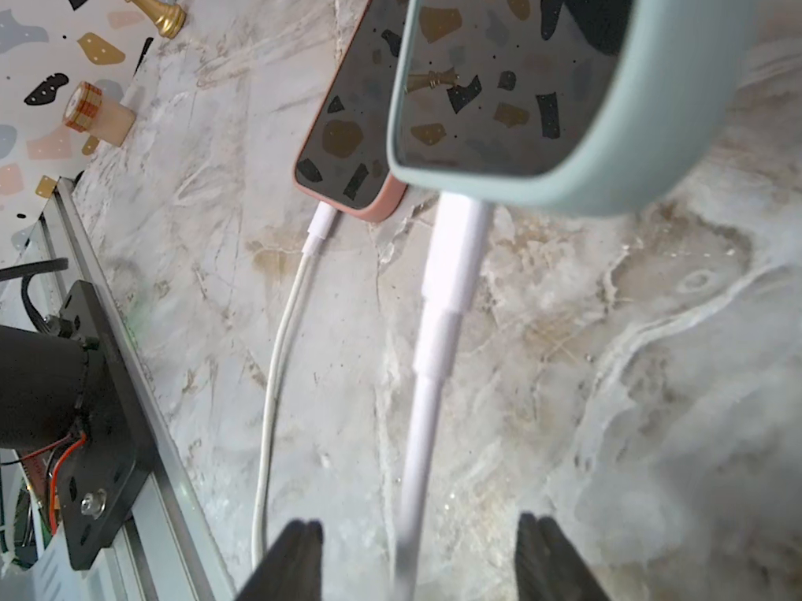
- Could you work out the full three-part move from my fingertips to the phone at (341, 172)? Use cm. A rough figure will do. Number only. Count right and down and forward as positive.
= (-4, -1, +16)
